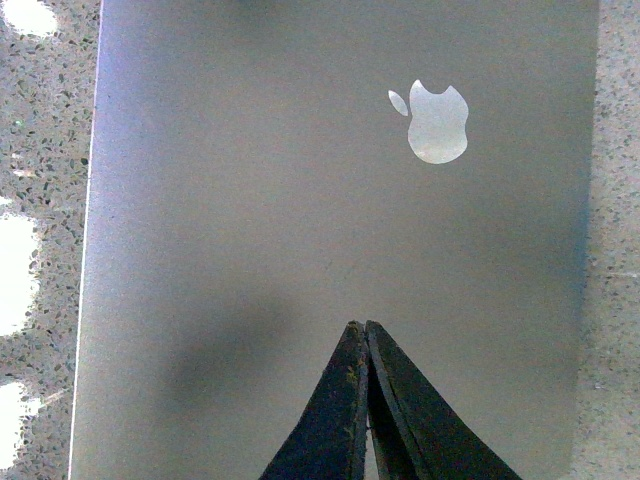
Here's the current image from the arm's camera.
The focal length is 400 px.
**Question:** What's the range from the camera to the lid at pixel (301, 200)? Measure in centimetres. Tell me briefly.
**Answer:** Maybe 15.7 cm.

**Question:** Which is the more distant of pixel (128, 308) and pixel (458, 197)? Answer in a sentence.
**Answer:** Pixel (458, 197) lies farther out.

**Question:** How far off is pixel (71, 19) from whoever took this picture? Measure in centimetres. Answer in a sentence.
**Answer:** I'd say 15.6 cm.

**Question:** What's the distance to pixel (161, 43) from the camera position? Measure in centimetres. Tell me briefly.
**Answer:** 15.1 cm, roughly.

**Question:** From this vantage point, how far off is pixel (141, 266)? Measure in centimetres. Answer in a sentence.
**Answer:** It's roughly 14.9 cm from the lens.

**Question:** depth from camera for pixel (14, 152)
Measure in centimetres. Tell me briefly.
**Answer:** 15.4 cm, roughly.

